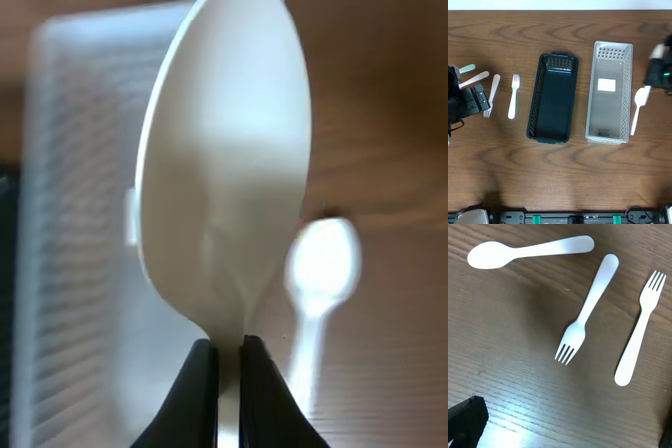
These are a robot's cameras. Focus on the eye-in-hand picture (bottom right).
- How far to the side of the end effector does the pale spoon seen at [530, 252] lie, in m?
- Left: 0.061 metres.
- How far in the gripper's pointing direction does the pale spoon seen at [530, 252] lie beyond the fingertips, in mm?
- 207 millimetres.
